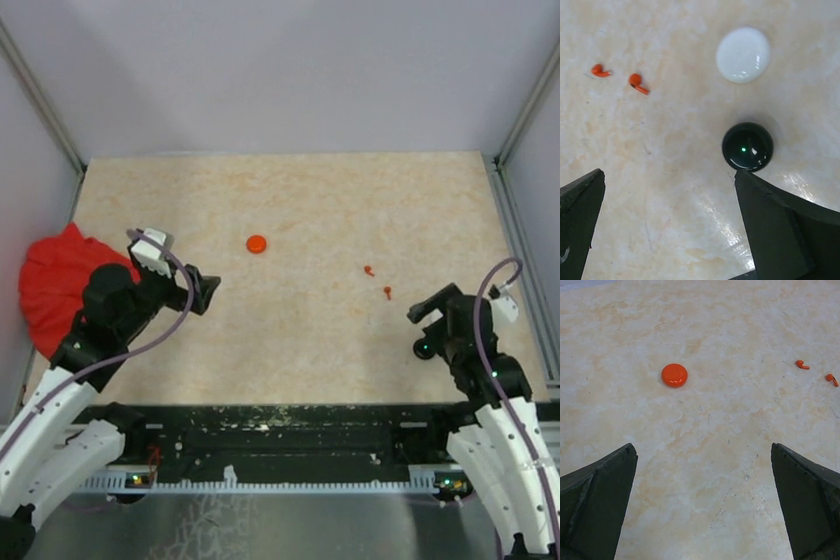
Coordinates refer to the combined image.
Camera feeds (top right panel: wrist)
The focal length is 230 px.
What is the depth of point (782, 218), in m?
0.086
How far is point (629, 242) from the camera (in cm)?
34.3
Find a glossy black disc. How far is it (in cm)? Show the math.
Position in the image: (748, 146)
Edge pixels: (723, 143), (773, 150)
Size in pixels = sqrt((773 - 723)^2 + (150 - 143)^2) = 50 px
Actual size ≈ 4.6 cm
Depth = focal length * actual size / size in pixels = 230 * 4.6 / 50 = 21.2 cm
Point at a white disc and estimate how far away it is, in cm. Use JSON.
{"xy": [744, 54], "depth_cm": 20.4}
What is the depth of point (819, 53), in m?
0.190
